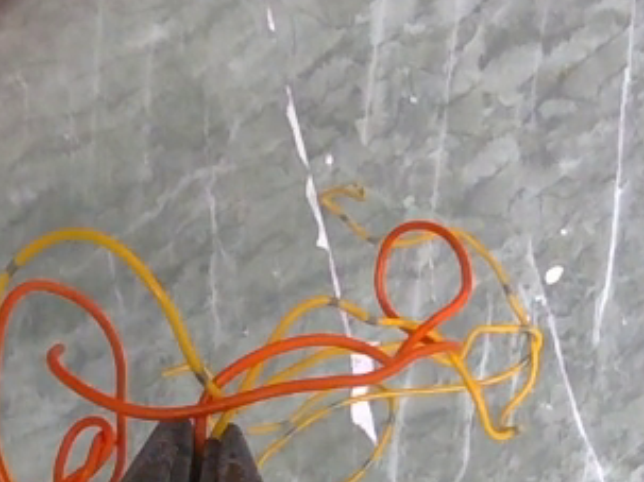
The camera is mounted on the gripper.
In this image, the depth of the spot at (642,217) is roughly 350 millimeters.
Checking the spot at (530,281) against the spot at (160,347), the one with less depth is the spot at (160,347).
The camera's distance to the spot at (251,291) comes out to 275 millimeters.
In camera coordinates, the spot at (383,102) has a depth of 297 millimeters.
